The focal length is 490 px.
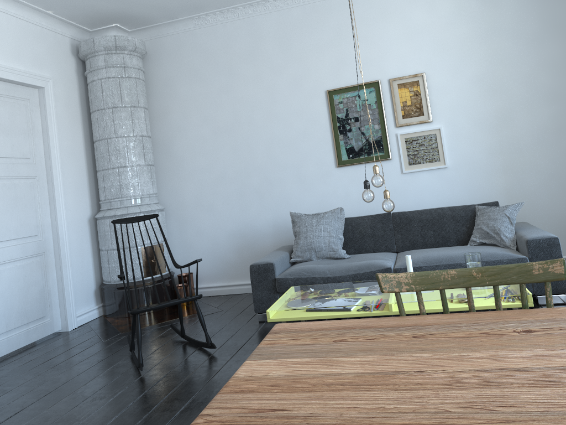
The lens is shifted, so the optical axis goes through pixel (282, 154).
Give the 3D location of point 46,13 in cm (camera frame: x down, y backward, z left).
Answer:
(-139, -480, 233)

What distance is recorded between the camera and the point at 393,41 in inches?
195

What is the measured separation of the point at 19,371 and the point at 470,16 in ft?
16.2

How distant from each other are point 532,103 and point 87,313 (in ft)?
15.8

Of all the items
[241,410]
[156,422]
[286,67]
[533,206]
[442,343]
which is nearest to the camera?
[241,410]

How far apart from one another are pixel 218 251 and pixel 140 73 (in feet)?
7.00

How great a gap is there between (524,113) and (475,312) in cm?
394

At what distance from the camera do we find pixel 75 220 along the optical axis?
4.95 m

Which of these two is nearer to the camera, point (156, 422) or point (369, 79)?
point (156, 422)

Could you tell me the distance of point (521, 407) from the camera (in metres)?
0.74

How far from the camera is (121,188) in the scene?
5.02 meters

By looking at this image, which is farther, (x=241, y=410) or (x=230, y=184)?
(x=230, y=184)

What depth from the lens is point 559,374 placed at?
2.72ft

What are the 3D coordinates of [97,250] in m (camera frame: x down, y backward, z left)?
(1.03, -5.20, 1.99)

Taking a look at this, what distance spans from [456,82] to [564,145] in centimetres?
113

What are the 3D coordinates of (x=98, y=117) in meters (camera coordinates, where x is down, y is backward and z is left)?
(-0.39, -5.11, 1.93)

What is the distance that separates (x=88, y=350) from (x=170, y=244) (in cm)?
174

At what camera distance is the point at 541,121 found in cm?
458

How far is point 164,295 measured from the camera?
198 inches

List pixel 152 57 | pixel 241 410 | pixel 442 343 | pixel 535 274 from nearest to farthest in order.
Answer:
1. pixel 241 410
2. pixel 442 343
3. pixel 535 274
4. pixel 152 57

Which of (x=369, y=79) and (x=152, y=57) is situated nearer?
(x=369, y=79)

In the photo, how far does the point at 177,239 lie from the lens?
5.51m

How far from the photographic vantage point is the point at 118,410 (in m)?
2.65
